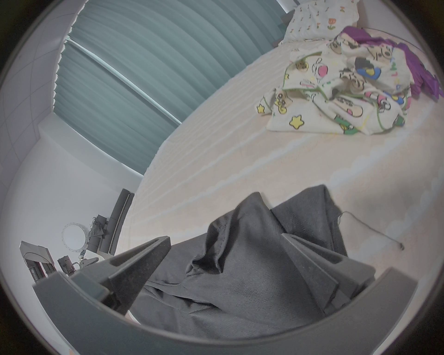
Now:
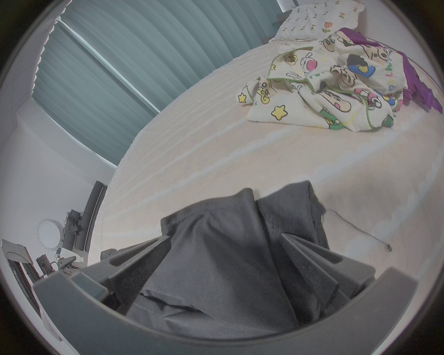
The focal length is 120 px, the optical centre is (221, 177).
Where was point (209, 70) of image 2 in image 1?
[224, 79]
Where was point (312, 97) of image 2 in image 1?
[326, 106]
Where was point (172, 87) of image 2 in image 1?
[191, 98]
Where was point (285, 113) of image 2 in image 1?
[302, 122]
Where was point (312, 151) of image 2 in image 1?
[329, 158]
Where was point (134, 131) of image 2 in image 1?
[157, 142]
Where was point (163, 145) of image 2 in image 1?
[189, 156]
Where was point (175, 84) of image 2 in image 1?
[193, 95]
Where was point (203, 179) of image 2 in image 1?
[230, 187]
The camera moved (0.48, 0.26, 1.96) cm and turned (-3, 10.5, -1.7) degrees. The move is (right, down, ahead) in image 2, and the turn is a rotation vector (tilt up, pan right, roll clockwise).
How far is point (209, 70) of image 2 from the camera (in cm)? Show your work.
In image 1: (224, 79)
Lens distortion: too large to triangulate
Depth ≈ 99.9 cm
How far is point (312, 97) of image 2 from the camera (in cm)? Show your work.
In image 1: (326, 106)
Lens distortion: too large to triangulate
Depth ≈ 10.9 cm
